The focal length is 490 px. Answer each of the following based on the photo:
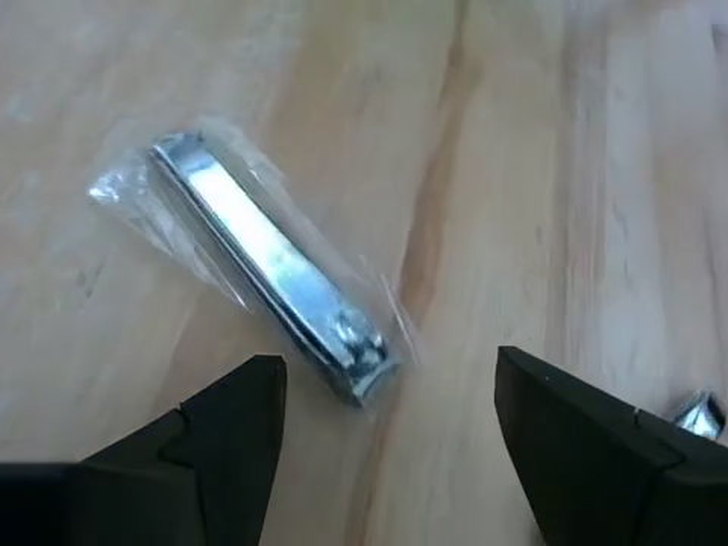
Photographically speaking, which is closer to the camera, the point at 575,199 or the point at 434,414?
the point at 434,414

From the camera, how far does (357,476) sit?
11.4 centimetres

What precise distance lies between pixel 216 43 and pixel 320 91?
34 mm

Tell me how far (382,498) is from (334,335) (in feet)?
0.130

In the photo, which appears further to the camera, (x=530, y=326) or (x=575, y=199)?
(x=575, y=199)

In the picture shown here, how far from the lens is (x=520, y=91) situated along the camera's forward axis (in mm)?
194

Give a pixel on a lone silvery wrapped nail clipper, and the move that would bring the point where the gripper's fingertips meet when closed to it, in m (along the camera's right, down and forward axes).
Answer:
(267, 266), offset (-0.029, -0.022, 0.007)

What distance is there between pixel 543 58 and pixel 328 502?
192 mm

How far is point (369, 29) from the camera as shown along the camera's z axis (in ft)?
0.568

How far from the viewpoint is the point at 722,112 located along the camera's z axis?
10.04 inches

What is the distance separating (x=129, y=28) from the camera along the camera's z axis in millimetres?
135

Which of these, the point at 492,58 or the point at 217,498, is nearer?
the point at 217,498

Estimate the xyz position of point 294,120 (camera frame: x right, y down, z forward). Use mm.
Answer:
(-21, -45, 145)

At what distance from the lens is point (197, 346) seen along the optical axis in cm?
11.1

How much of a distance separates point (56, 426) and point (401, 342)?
8.1 cm

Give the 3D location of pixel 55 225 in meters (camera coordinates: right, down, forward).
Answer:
(-0.070, -0.011, 0.108)

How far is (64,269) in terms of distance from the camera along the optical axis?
105 mm

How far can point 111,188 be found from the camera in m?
0.116
